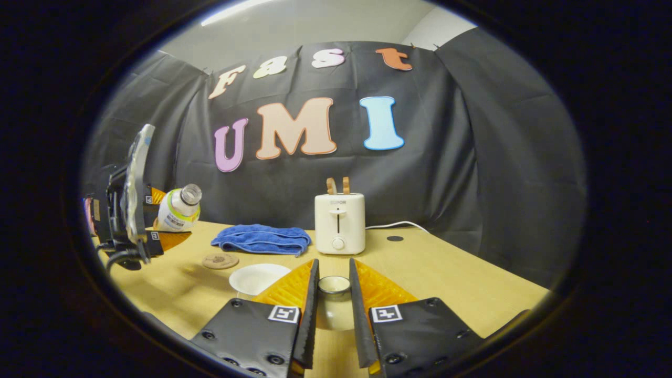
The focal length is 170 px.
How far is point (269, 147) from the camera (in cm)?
82.8
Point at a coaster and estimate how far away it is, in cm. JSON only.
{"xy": [220, 260], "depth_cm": 32.9}
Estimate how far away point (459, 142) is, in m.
0.677
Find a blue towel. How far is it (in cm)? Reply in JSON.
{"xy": [253, 238], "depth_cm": 47.3}
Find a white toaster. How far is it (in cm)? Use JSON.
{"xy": [339, 208], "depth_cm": 43.3}
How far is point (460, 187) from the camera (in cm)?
69.5
